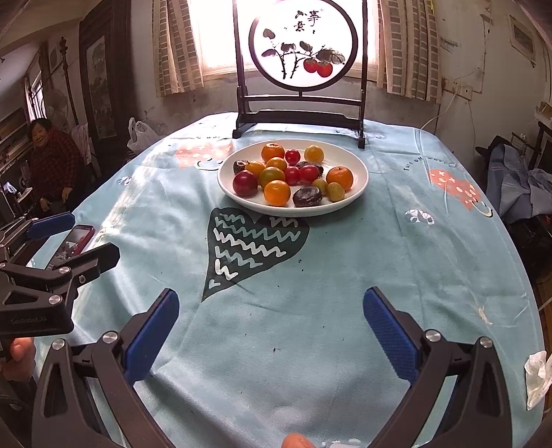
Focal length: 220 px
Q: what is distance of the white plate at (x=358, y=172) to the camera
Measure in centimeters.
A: 36.9
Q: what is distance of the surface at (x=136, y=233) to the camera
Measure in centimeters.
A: 30.6
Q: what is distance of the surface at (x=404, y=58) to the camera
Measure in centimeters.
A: 63.9
